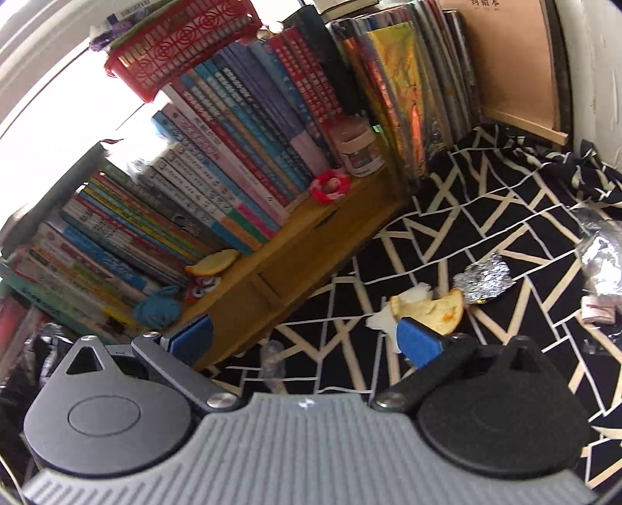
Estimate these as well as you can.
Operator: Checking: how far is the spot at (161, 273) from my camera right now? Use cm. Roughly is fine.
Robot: Approximately 35 cm.
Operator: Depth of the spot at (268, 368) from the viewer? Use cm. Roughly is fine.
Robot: 33 cm.
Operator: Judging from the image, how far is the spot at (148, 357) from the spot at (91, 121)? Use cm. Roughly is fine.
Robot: Approximately 55 cm.
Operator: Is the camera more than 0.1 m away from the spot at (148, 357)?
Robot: nope
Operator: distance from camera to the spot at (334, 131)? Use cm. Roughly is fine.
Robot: It's 36 cm away.
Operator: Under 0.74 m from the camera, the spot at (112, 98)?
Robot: yep
